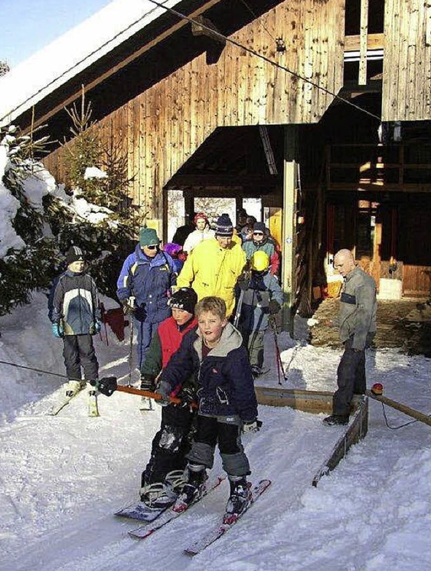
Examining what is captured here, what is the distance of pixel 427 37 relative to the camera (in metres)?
10.6

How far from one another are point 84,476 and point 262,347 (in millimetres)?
3841

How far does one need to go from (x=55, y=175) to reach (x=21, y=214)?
2.58 meters

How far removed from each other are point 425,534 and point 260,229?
6.23m

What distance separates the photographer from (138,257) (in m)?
8.01

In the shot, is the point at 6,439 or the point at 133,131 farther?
the point at 133,131

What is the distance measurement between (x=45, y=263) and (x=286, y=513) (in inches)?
225

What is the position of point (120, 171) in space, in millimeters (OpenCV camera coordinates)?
(-1784, -2142, 11951)

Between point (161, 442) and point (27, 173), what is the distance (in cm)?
597

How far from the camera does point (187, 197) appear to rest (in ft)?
55.7

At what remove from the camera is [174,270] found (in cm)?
813

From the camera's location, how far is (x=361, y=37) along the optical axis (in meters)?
10.8

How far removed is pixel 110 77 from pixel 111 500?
28.1 ft

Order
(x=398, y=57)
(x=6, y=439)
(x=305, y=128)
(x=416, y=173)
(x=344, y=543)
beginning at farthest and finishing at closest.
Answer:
(x=416, y=173), (x=305, y=128), (x=398, y=57), (x=6, y=439), (x=344, y=543)

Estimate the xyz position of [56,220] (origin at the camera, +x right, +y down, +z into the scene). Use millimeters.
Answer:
(-2527, -1032, 10070)

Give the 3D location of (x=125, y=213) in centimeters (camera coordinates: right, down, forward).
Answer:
(-165, -131, 1161)

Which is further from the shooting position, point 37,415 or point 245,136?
point 245,136

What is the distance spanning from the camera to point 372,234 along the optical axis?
1784cm

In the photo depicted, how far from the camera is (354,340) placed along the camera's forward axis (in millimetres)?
6976

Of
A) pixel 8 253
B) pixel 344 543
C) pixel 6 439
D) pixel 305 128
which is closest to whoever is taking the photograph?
pixel 344 543

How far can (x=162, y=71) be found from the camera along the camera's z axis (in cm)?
1174

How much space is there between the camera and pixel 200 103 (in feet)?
38.1

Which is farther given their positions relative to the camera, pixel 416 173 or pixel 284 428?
pixel 416 173
